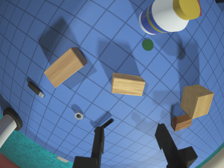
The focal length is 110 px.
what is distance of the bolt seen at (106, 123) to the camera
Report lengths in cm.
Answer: about 25.1 cm
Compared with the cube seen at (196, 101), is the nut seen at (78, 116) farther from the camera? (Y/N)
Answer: Y
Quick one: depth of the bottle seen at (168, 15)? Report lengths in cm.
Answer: about 9.7 cm
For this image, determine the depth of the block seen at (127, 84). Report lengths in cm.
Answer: about 18.9 cm
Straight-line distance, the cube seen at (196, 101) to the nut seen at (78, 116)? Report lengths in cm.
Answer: about 27.4 cm
